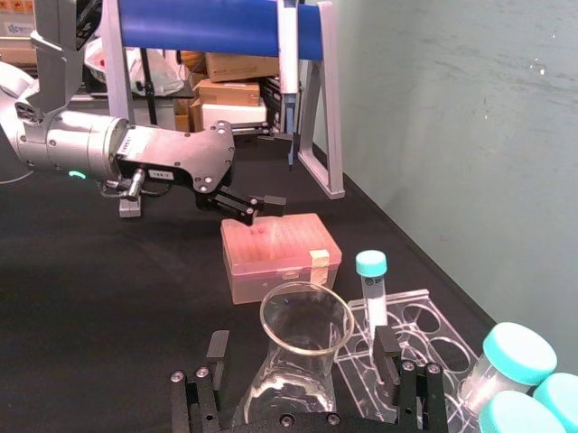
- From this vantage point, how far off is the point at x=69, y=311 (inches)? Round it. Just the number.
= 13
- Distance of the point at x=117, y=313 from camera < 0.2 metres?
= no
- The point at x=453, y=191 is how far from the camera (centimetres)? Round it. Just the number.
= 89
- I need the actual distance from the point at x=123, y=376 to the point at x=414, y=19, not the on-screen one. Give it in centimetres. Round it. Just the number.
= 105
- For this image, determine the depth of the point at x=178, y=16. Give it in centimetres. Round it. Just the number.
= 42
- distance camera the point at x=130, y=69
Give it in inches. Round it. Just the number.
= 45
